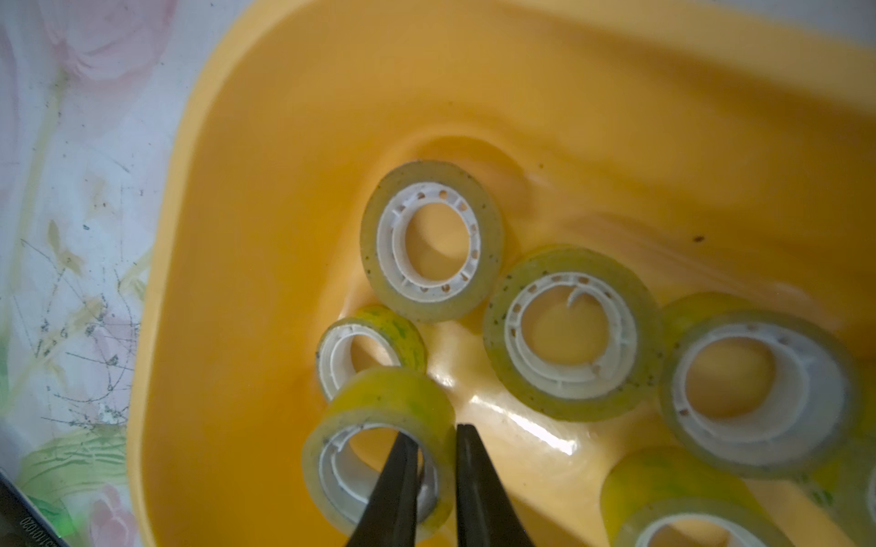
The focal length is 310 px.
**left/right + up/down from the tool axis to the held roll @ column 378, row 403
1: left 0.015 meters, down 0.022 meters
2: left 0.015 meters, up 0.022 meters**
2

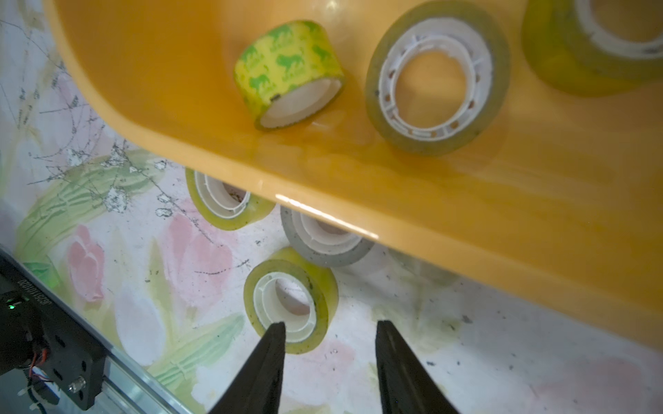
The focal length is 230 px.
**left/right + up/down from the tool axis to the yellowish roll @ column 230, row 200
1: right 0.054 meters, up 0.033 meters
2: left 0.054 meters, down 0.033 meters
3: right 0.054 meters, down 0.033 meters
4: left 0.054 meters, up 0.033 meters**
4

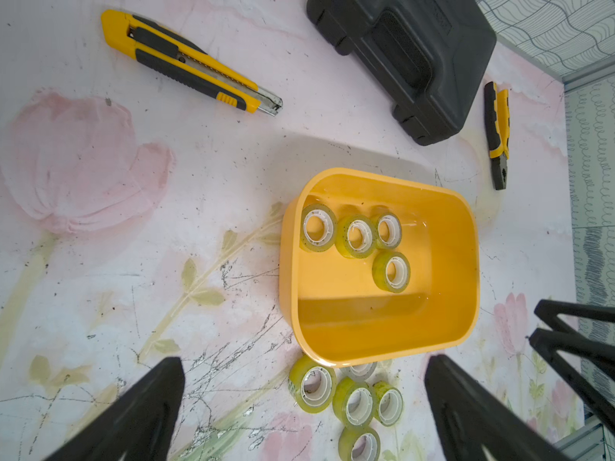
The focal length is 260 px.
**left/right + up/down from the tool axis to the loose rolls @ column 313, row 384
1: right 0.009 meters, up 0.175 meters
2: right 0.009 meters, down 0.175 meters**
2

